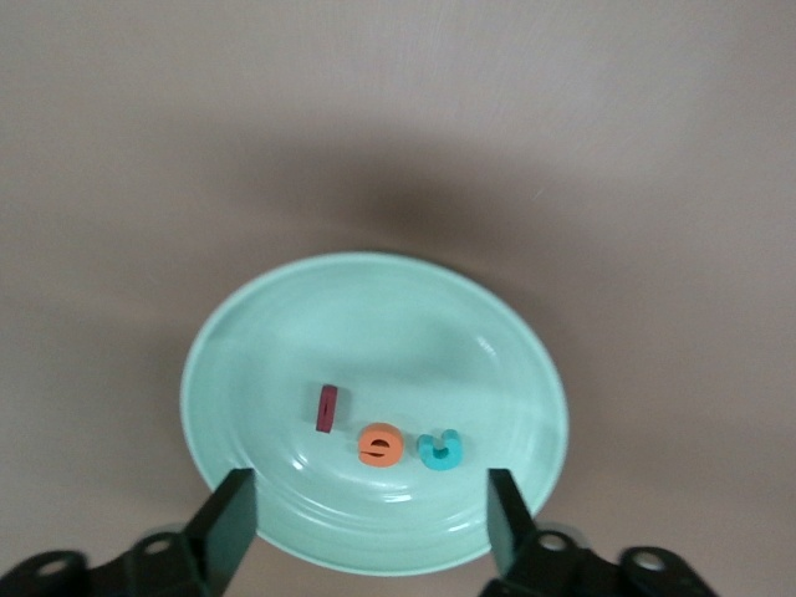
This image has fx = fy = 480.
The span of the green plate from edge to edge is 20 cm.
